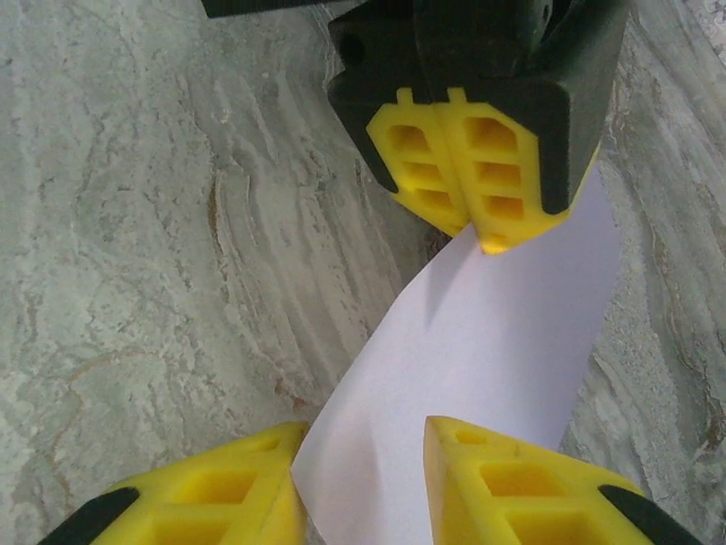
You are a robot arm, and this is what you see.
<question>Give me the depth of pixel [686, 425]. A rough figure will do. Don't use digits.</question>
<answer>Twenty-two centimetres</answer>
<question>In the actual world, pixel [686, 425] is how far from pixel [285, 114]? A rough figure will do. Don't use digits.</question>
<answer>Twenty-four centimetres</answer>
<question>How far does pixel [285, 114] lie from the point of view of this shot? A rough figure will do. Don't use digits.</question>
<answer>Sixteen centimetres</answer>
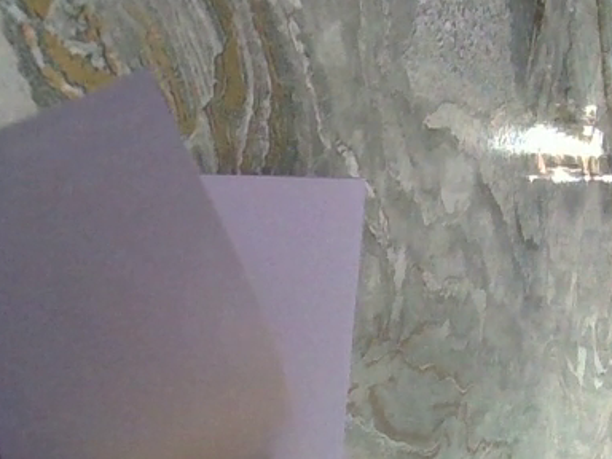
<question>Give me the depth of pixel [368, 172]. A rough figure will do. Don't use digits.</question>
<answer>Twelve centimetres</answer>
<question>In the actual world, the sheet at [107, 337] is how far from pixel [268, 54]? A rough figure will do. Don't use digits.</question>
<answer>Five centimetres</answer>
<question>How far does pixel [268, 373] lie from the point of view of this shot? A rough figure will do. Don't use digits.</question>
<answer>Nine centimetres</answer>
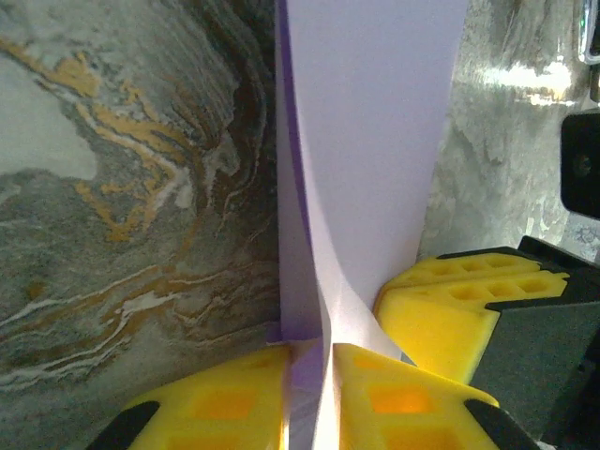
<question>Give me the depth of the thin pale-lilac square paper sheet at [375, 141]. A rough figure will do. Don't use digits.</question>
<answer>Eleven centimetres</answer>
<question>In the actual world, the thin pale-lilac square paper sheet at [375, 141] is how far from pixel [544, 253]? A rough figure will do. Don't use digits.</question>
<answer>Eleven centimetres</answer>
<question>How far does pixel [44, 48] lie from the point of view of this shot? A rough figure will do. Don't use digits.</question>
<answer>Five centimetres</answer>
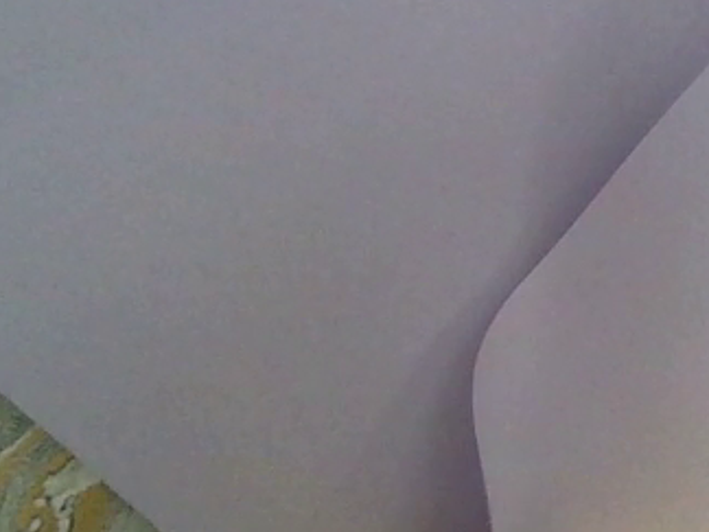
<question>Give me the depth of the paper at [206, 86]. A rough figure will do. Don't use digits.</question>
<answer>Nine centimetres</answer>
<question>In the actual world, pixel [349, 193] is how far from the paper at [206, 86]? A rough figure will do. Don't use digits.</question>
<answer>Two centimetres</answer>
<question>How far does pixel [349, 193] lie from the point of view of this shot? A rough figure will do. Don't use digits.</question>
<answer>Ten centimetres</answer>
